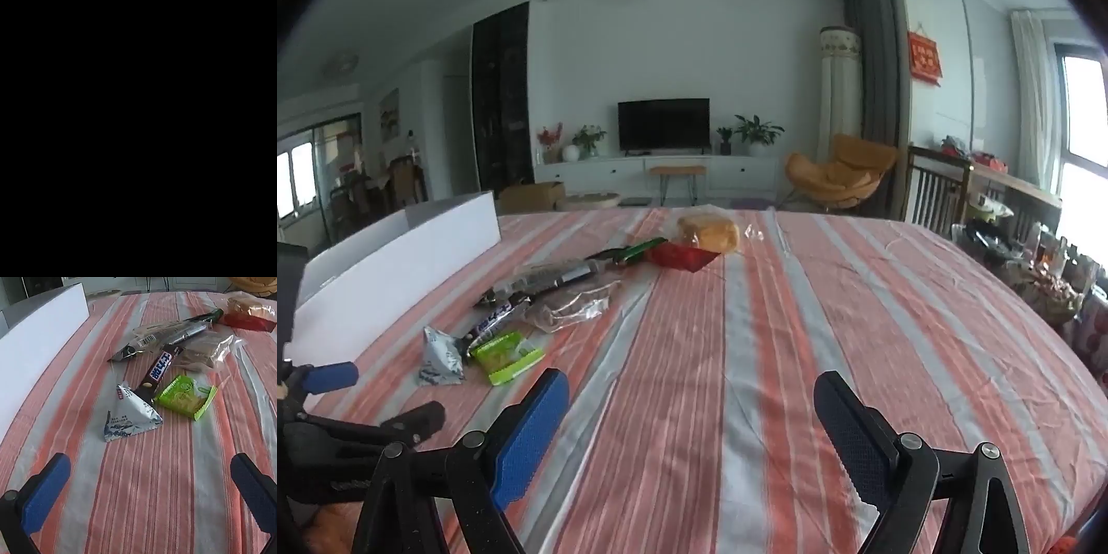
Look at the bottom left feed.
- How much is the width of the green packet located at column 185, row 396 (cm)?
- ~5.3 centimetres
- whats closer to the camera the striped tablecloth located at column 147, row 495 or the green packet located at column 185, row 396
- the striped tablecloth
